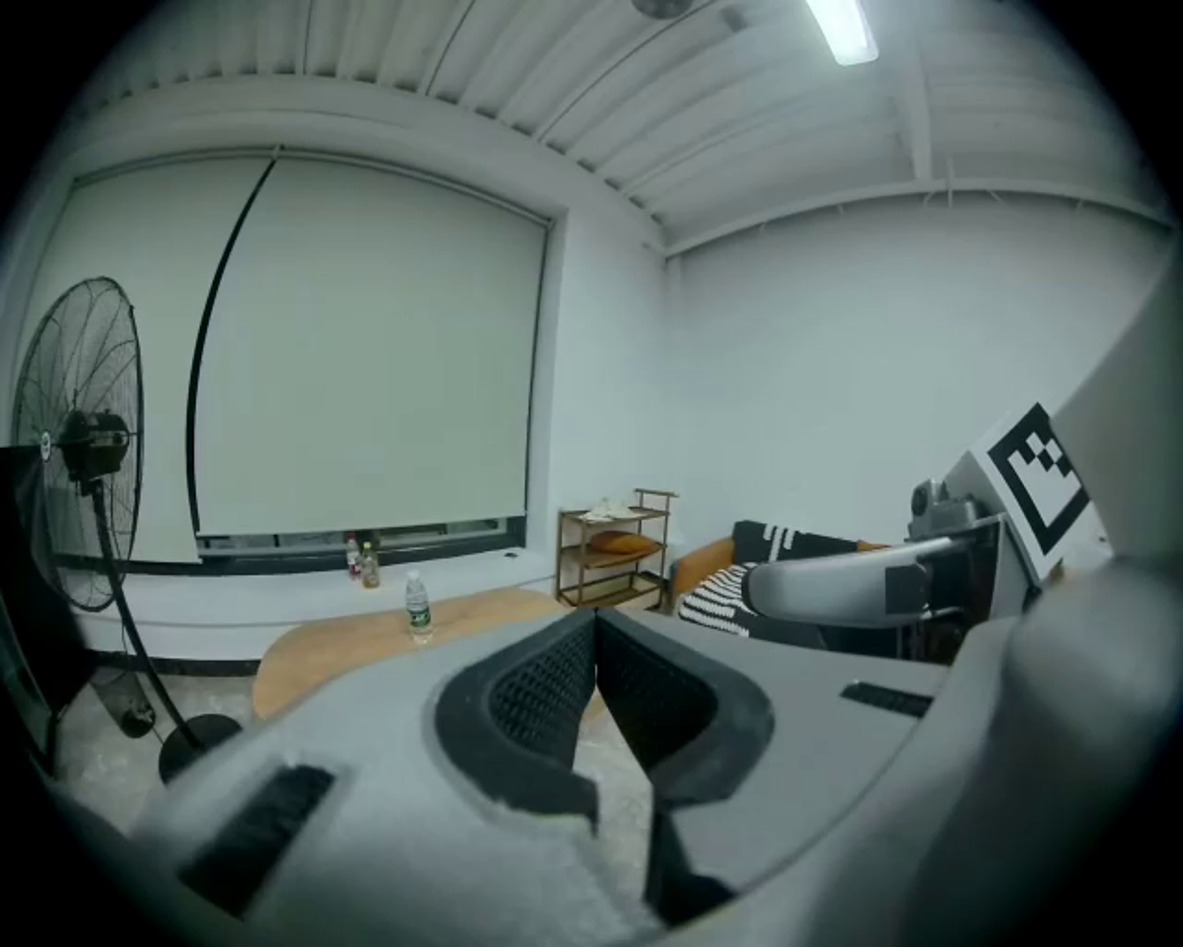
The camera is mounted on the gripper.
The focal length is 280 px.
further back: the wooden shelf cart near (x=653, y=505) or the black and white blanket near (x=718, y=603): the wooden shelf cart
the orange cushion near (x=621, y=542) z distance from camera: 167.1 cm
